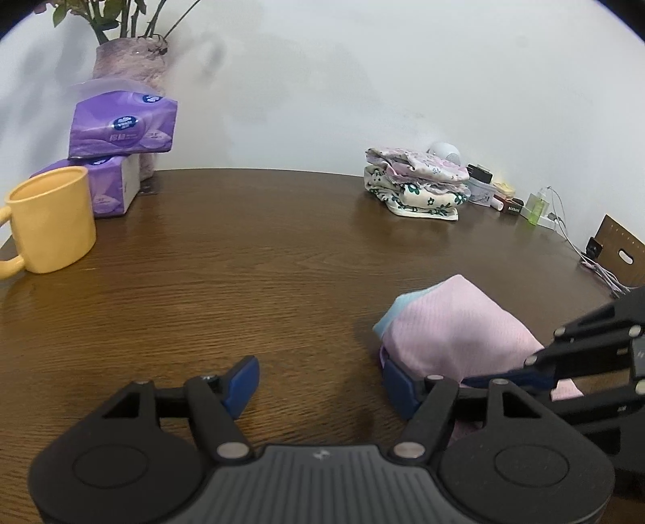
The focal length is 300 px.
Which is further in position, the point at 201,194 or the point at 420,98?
the point at 420,98

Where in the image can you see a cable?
(565,232)

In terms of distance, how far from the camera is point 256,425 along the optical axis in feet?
0.477

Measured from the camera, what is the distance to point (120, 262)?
229 millimetres

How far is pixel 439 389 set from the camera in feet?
0.302

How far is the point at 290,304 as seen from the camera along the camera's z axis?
0.763ft

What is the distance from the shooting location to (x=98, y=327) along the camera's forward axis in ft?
0.549

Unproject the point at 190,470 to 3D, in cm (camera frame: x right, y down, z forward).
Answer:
(-2.7, 3.6, 4.9)

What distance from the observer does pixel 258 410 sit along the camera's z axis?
15.3cm

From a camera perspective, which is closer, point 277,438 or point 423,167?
point 277,438

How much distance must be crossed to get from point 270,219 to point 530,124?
94.6 centimetres

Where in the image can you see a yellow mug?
(50,219)

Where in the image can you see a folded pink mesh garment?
(455,327)

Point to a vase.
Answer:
(129,60)

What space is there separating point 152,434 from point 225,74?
0.576 meters

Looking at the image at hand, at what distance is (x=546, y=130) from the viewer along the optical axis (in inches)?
28.55

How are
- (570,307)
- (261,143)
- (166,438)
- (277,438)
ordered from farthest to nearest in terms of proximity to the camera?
(261,143) → (570,307) → (277,438) → (166,438)

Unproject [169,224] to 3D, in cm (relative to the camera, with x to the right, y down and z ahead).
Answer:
(-17.2, -7.6, 30.0)

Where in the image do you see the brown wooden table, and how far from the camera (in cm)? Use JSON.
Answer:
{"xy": [241, 262], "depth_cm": 26.5}

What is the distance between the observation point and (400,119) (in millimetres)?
588

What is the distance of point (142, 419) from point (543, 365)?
0.171m

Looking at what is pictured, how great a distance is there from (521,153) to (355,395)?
39.97 inches
